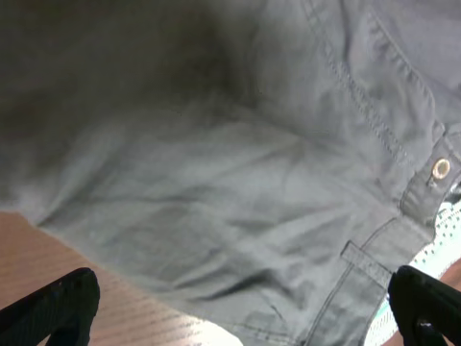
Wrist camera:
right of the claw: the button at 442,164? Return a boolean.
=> True
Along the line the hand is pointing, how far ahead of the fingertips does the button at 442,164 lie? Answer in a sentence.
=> The axial distance from the jaws to the button at 442,164 is 5.5 inches.
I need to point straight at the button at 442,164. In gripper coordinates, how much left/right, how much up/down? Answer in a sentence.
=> In the gripper frame, pointing the fingers straight at the button at 442,164 calls for a shift of 5.8 inches right and 0.9 inches down.
